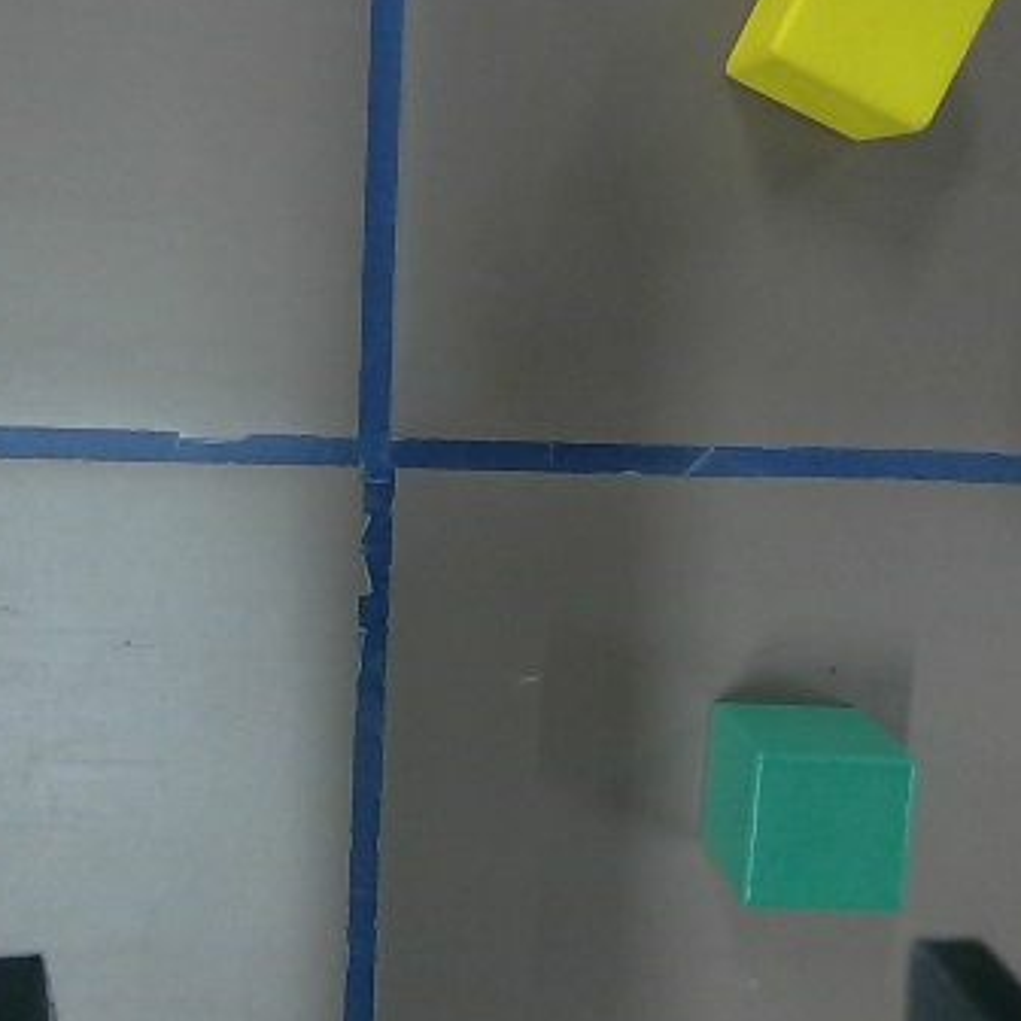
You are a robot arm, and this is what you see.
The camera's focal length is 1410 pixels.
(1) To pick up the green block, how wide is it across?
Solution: About 0.064 m, judging by the image.
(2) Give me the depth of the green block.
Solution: It's roughly 0.419 m from the lens.
